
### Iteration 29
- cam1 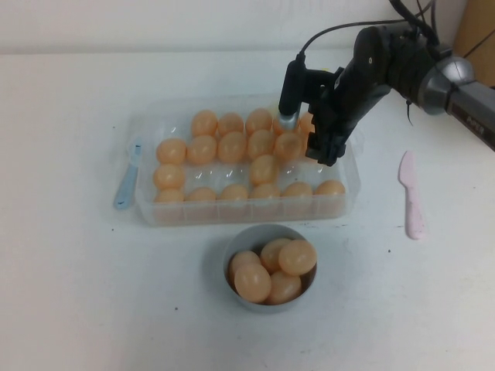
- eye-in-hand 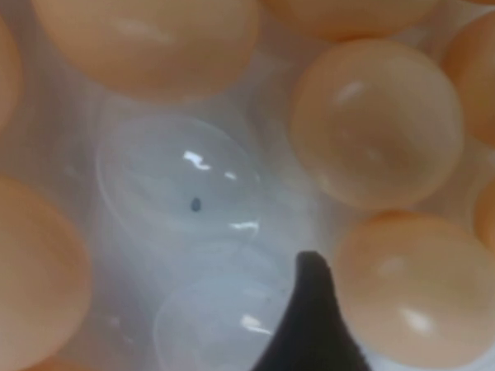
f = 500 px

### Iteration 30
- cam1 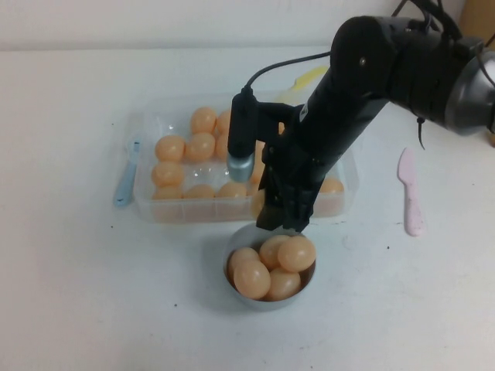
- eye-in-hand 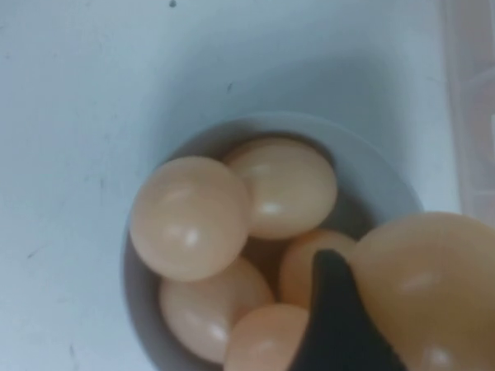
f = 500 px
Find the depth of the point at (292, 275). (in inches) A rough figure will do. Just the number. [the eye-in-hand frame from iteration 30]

8

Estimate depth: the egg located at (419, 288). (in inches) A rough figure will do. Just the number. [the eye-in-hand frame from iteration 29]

5

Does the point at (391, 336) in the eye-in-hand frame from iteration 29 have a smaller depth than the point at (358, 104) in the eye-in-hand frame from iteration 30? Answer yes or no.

Yes.

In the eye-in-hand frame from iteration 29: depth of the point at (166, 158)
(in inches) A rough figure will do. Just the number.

6

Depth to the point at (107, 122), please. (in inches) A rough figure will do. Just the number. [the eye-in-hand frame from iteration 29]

6

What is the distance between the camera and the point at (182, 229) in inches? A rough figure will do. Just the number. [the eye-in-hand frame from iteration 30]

6

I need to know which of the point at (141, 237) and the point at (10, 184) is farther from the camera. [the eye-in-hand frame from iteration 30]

point at (10, 184)

